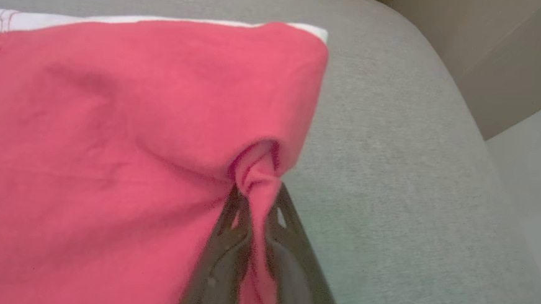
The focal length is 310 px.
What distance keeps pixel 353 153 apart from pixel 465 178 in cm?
9.4

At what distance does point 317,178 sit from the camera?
0.196 meters

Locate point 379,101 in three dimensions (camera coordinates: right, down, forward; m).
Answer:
(0.086, -0.040, 0.249)

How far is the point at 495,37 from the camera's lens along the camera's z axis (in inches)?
12.82

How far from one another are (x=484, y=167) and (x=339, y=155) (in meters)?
0.129

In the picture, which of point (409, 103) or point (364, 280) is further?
point (409, 103)

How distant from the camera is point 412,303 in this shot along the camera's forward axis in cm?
17.5

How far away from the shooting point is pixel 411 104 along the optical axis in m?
0.261

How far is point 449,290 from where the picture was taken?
0.606 feet

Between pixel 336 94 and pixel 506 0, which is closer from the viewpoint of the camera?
pixel 336 94

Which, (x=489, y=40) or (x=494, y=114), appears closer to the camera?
(x=489, y=40)

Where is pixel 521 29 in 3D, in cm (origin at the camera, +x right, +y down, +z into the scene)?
(24.6, -12.0, 30.7)

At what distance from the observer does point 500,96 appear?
41.7 cm

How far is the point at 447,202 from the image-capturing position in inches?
8.59

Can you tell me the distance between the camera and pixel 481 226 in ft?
0.708

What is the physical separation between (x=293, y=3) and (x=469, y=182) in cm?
21.5

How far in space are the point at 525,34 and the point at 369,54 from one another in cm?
17.3
